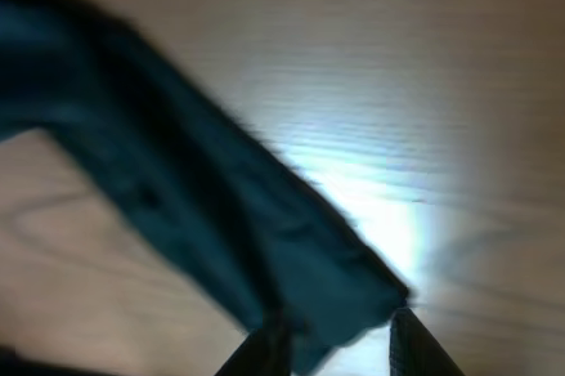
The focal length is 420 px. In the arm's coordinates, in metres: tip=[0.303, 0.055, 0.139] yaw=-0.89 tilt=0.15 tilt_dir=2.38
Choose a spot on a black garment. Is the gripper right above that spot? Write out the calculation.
Black garment: pixel (43, 66)
Spot straight below the gripper: (382, 131)
Offset right in the image ≈ -0.197 m
Offset up in the image ≈ 0.031 m
Image right, in the arm's axes = (cos(yaw), sin(yaw)) = (cos(-0.89), sin(-0.89)) = (0.629, -0.777)
Image up, in the arm's axes = (-sin(yaw), cos(yaw)) = (0.777, 0.629)
Move = offset right × image right + offset up × image up = -0.197 × (0.629, -0.777) + 0.031 × (0.777, 0.629) = (-0.100, 0.173) m
New position = tip + move = (0.303, 0.055) + (-0.100, 0.173) = (0.203, 0.228) m
Length of the move = √((-0.100)² + 0.173²) = 0.200 m
Lined up (within 0.02 m)? 0.200 ≥ 0.02, so no
